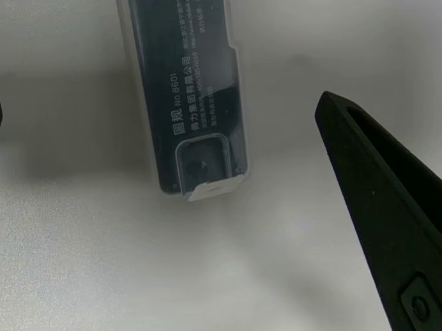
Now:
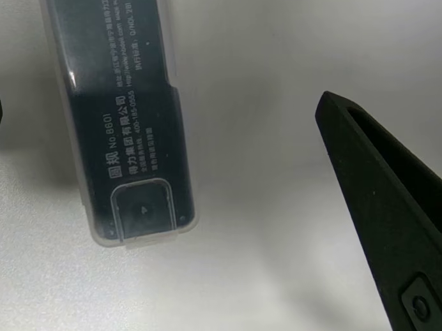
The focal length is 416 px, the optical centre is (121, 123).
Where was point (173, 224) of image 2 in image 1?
[229, 175]
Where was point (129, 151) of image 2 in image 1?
[192, 108]
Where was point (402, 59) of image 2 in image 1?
[412, 28]
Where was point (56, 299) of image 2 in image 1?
[113, 260]
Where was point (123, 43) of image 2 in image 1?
[189, 8]
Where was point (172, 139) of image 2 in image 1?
[230, 97]
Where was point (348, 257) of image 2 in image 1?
hidden
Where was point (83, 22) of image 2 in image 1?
out of view
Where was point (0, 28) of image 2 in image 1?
out of view
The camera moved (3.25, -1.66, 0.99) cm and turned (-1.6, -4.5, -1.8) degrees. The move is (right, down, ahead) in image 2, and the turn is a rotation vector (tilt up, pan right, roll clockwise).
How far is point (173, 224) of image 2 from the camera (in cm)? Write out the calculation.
Same point in image 1: (229, 175)
Lens distortion: small
With the camera's turn undone = (229, 175) rotated by (1.6, 4.5, 1.8) degrees = (263, 168)
Shift in x = 263 - 173 = 90 px
Pixels from centre = 263 - 121 = 142 px
Depth = (focal length × move right - pixels from centre × move ahead) / shift = (416 × 3.25 - 142 × 0.99) / 90 = (1352 - 140.58) / 90 = 1211.42 / 90 = 13.5 cm
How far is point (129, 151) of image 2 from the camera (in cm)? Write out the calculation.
Same point in image 1: (192, 108)
Lens distortion: small
With the camera's turn undone = (192, 108) rotated by (1.6, 4.5, 1.8) degrees = (227, 99)
Shift in x = 227 - 129 = 98 px
Pixels from centre = 227 - 121 = 106 px
Depth = (focal length × move right - pixels from centre × move ahead) / shift = (416 × 3.25 - 106 × 0.99) / 98 = (1352 - 104.94) / 98 = 1247.06 / 98 = 12.7 cm
